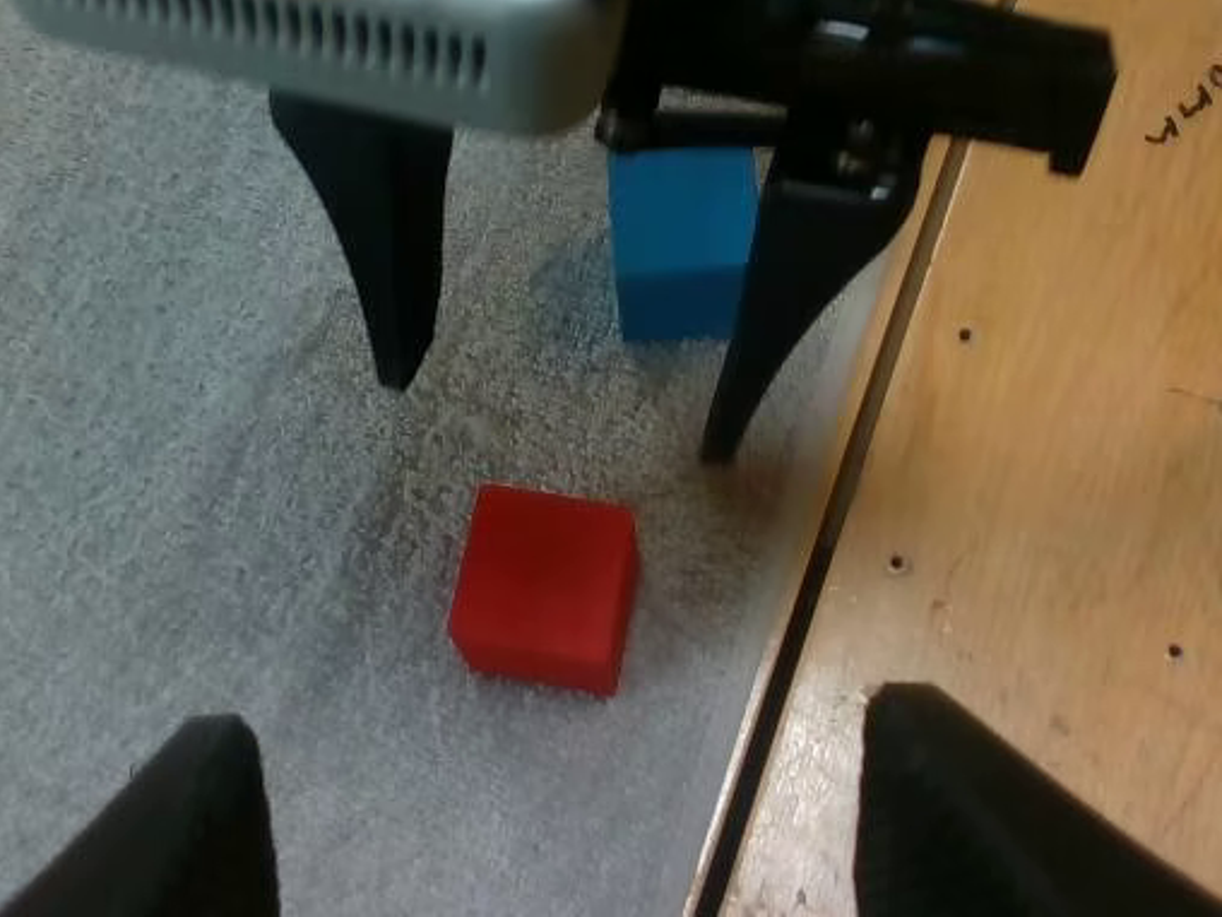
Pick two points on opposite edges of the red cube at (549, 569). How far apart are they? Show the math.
True span ~ 4.9 cm
Edges: (527, 681), (564, 495)
Apparent span = sqrt((564 - 527)**2 + (681 - 495)**2) = 190 px
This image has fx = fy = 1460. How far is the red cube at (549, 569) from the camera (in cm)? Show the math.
Depth = focal length * true span / apparent span = 1460 * 4.9 / 190 = 37.7 cm
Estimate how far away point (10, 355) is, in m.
0.448
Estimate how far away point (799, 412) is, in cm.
40.4
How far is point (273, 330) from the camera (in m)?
0.439
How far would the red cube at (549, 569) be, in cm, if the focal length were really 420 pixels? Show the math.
Depth = focal length * true span / apparent span = 420 * 4.9 / 190 = 10.8 cm
